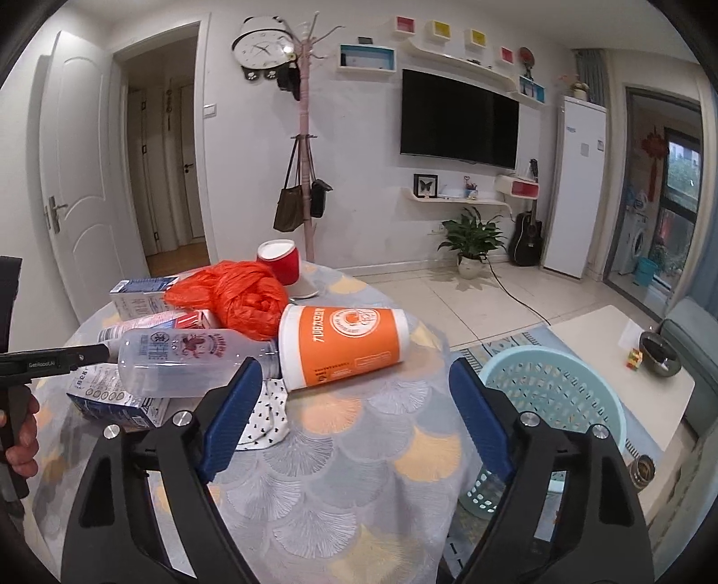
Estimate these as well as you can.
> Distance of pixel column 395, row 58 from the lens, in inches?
52.3 in.
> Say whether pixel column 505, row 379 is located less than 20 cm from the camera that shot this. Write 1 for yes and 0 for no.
0
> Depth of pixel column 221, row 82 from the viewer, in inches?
48.1 in.
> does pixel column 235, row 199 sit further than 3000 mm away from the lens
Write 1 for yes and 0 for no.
0
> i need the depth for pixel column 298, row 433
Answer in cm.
20.2 cm.
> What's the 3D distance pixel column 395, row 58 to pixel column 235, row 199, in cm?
144.4 cm.
